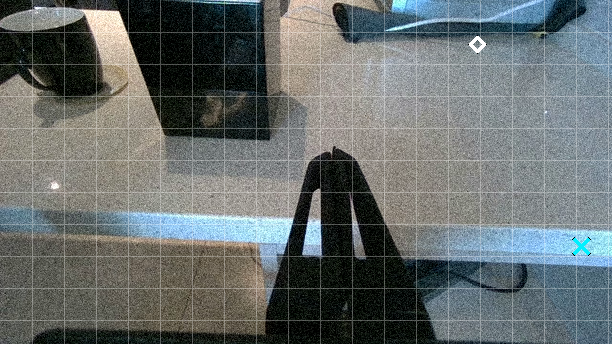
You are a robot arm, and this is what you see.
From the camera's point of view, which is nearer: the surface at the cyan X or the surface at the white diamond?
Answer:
surface at the cyan X
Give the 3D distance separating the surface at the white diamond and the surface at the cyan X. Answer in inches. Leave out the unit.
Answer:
17.9
